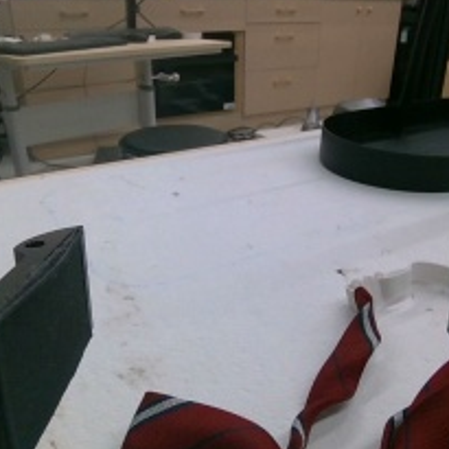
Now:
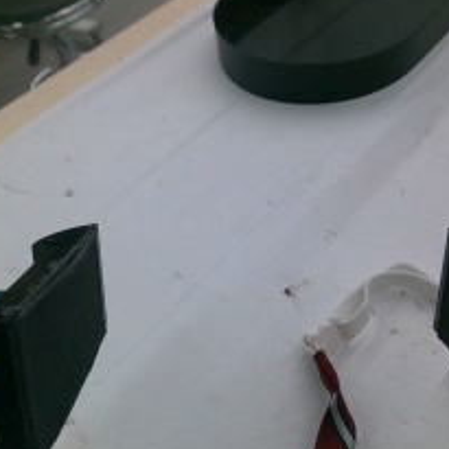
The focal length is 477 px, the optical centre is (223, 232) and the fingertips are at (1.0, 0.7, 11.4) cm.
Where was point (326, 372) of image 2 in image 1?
[361, 295]
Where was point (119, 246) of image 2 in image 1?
[206, 224]
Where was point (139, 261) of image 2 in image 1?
[219, 234]
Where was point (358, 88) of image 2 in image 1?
[429, 186]
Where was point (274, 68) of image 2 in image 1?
[362, 155]
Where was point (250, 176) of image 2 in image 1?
[326, 212]
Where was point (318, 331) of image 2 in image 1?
[362, 278]
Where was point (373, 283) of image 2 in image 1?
[415, 267]
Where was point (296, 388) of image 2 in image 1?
[331, 321]
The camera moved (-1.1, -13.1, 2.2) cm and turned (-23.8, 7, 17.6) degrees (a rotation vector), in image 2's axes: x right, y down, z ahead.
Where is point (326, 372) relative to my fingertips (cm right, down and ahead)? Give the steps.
Same point in image 1: (361, 295)
Lens distortion: small
Without the rotation = (361, 295) rotated by (23.8, -7, -17.6) degrees = (287, 59)
Shift in y = 59 − 372 = -313 px
Pixels from centre = 59 − 232 = -173 px
Depth = (focal length × move down − pixels from centre × move ahead) / shift = (477 × (-13.1) − (-173) × 2.2) / (-313) = (-6248.7 − (-380.6)) / (-313) = -5868.1 / (-313) = 18.7 cm
Right of the camera = (x − centre x) × depth / focal length = (326 − 223) × 18.7 / 477 = 4.0 cm
Down from the camera = (y − centre y) × depth / focal length = (372 − 232) × 18.7 / 477 = 5.5 cm
Offset = (right, down, depth) − fingertips = (4.0, 5.5, 18.7) − (1.0, 0.7, 11.4) = (3.0, 4.8, 7.3) cm
Between the fingers? no
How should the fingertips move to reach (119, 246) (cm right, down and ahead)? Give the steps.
Same point in image 1: (206, 224)
Lens distortion: small
Without the rotation = (206, 224) rotated by (23.8, -7, -17.6) degrees = (108, 30)
Shift in y = 30 − 246 = -216 px
Pixels from centre = 30 − 232 = -202 px
Depth = (focal length × move down − pixels from centre × move ahead) / shift = (477 × (-13.1) − (-202) × 2.2) / (-216) = (-6248.7 − (-444.4)) / (-216) = -5804.3 / (-216) = 26.9 cm
Right of the camera = (x − centre x) × depth / focal length = (119 − 223) × 26.9 / 477 = -5.9 cm
Down from the camera = (y − centre y) × depth / focal length = (246 − 232) × 26.9 / 477 = 0.8 cm
Offset = (right, down, depth) − fingertips = (-5.9, 0.8, 26.9) − (1.0, 0.7, 11.4) = (-6.9, 0.1, 15.5) cm
Between the fingers? no
